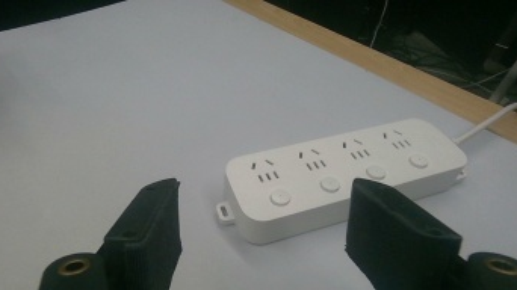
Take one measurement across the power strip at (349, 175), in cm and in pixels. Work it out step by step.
Actual size ≈ 21.5 cm
Edge pixels: (217, 209), (459, 148)
Size in pixels = √((459 − 217)² + (209 − 148)²) = 250 px
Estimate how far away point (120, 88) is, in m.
0.39
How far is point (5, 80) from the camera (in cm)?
39.2
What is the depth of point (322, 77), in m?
0.41
